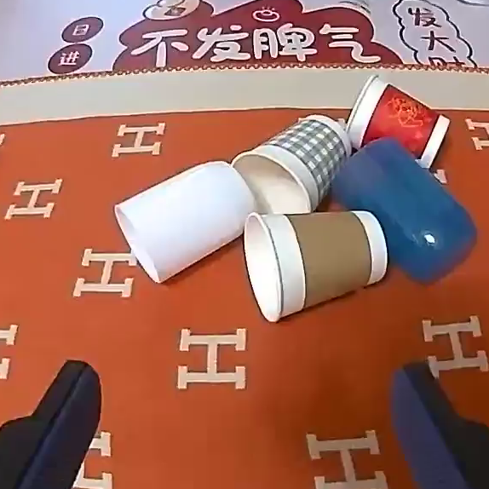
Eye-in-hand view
Does moving the white cup at column 183, row 219 leftward, as the camera sees it, eat into the gap between it and the red cup at column 382, row 112? No.
If the image is cropped to the columns between its left edge and the blue cup at column 429, row 231's center, is the white cup at column 183, row 219's center inside the crop? Yes.
Poking the red cup at column 382, row 112 so it drifts away from the brown-sleeved paper cup at column 306, row 261: left or right side, as the camera sees it? Left.
Pushing the blue cup at column 429, row 231 rightward: does that bring it nearer the image centre? No.
